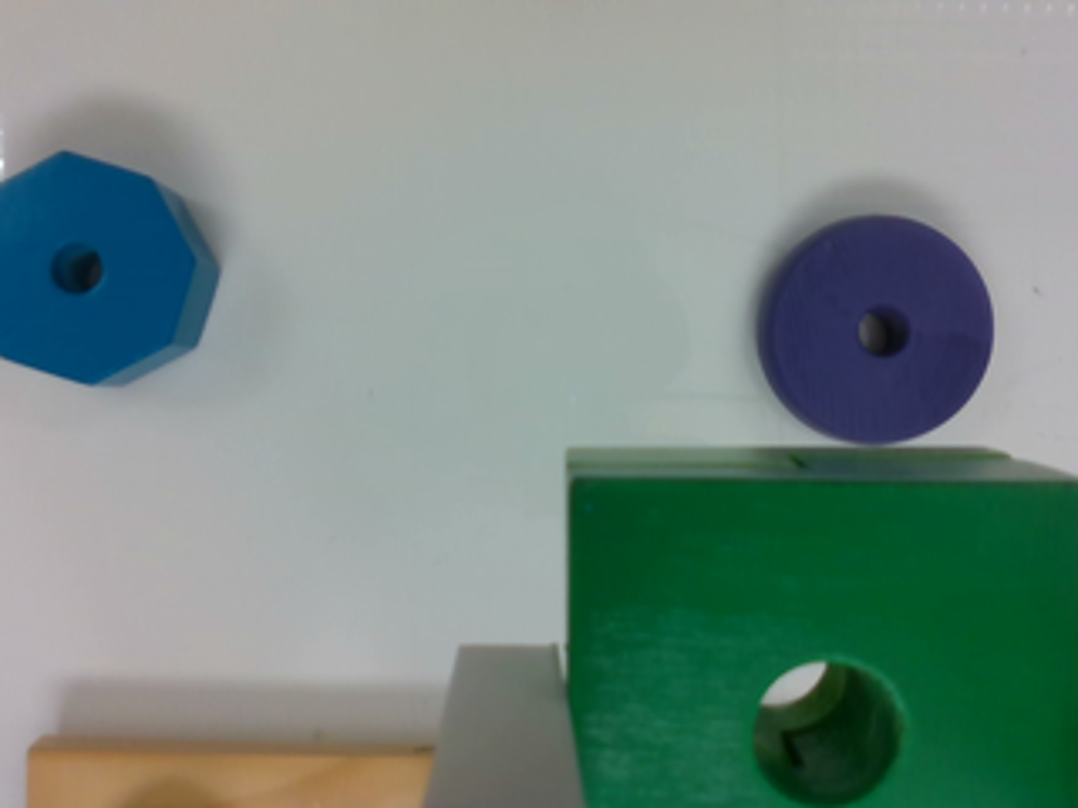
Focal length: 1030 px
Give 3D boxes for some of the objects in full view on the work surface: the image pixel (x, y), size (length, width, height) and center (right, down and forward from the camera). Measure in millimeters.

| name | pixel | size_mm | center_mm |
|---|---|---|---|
| purple round block | [877, 328] | [75, 75, 17] | [113, -25, 356] |

